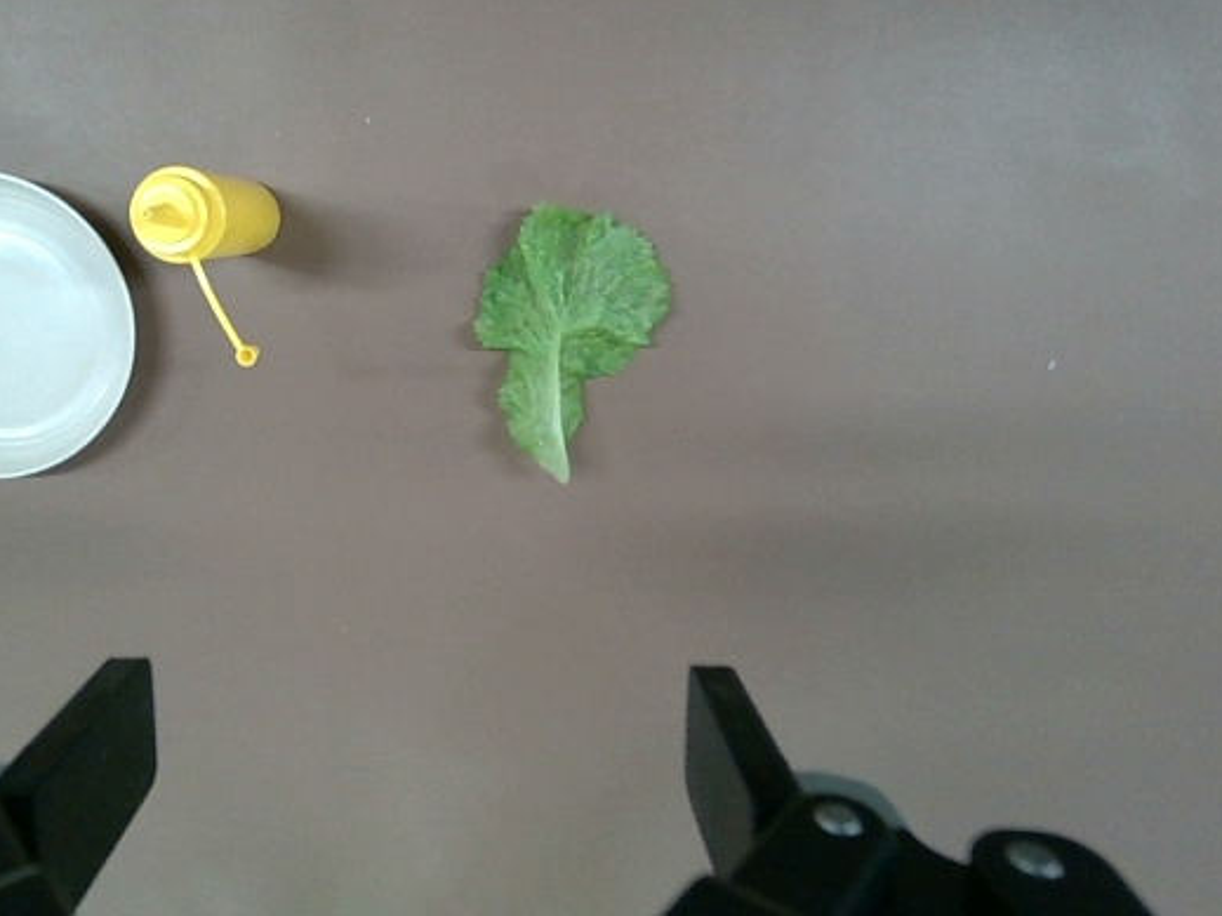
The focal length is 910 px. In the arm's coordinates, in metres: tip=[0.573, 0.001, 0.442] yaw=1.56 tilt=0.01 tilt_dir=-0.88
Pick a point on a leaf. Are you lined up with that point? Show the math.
Leaf: pixel (573, 302)
Going straight down, the gripper lands at: (469, 364)
Offset right in the image: about 0.067 m
Offset up in the image: about 0.042 m
Image right, in the arm's axes = (cos(yaw), sin(yaw)) = (cos(1.56), sin(1.56)) = (0.011, 1.000)
Image up, in the arm's axes = (-sin(yaw), cos(yaw)) = (-1.000, 0.011)
Move = offset right * image right + offset up * image up = 0.067 * (0.011, 1.000) + 0.042 * (-1.000, 0.011) = (-0.041, 0.067) m
Goal = tip + move = (0.573, 0.001) + (-0.041, 0.067) = (0.532, 0.068) m
Distance to move = sqrt((-0.041)^2 + 0.067^2) = 0.079 m
Lined up (within 0.02 m)? 0.079 >= 0.02, so no
